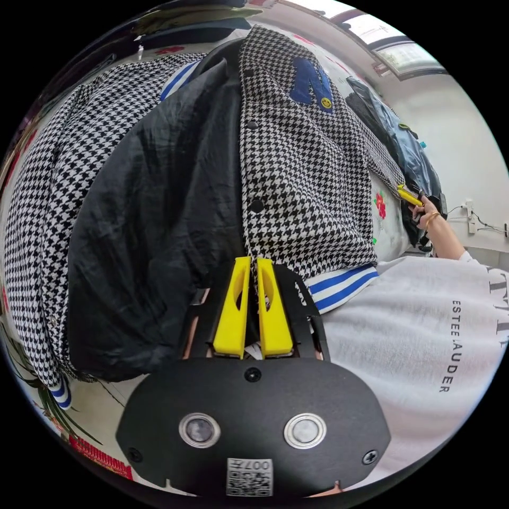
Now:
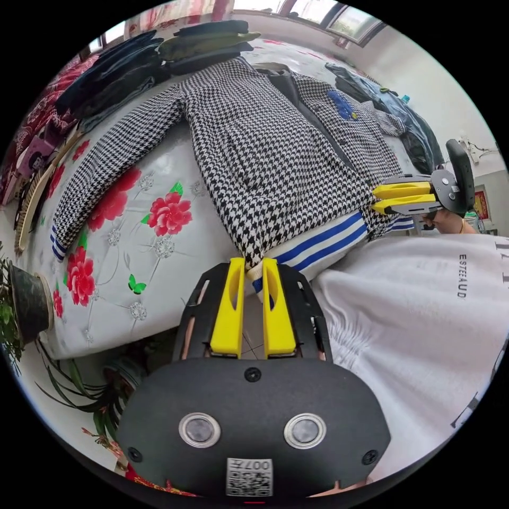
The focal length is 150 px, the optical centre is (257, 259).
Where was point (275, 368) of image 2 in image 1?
on the gripper
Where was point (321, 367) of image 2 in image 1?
on the gripper
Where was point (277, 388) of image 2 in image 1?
on the gripper
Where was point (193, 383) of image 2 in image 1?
on the gripper
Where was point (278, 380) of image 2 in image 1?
on the gripper
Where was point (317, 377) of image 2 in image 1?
on the gripper
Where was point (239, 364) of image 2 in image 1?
on the gripper
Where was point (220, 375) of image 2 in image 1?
on the gripper
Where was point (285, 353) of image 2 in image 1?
on the gripper
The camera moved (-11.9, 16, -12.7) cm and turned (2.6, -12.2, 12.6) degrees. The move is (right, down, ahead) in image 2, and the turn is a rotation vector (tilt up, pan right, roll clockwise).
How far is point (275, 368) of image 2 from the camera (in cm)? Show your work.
In image 1: it moves with the camera, so can't triangulate
Depth: about 4.7 cm
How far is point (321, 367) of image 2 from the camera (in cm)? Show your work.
In image 1: it moves with the camera, so can't triangulate
Depth: about 4.6 cm
